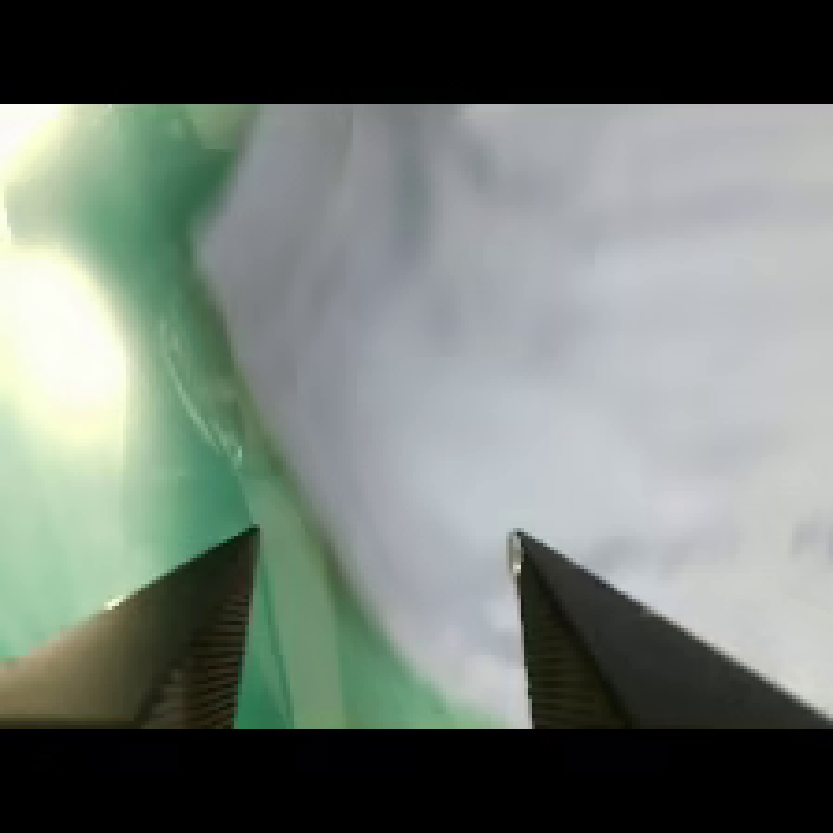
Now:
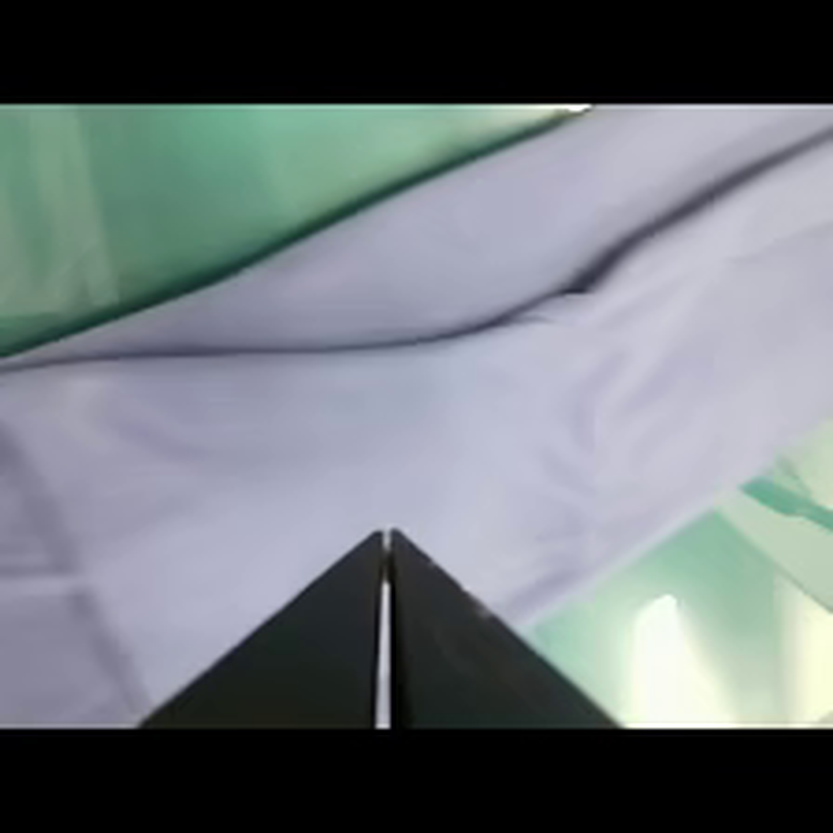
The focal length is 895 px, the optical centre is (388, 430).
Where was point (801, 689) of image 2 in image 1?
out of view
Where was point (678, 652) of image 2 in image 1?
out of view
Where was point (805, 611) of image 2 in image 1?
out of view
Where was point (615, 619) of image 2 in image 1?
out of view
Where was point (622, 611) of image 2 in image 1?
out of view
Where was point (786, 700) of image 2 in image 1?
out of view
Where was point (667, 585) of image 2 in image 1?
out of view
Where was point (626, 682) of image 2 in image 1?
out of view
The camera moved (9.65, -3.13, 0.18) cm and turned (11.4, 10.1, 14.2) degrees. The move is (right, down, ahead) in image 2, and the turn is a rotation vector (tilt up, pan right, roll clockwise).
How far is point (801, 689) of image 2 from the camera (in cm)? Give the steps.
Match in image 1: out of view, so can't triangulate
Depth by eye ~ 47.9 cm
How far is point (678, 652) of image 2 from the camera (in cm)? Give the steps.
Match in image 1: out of view, so can't triangulate
Depth by eye ~ 42.9 cm
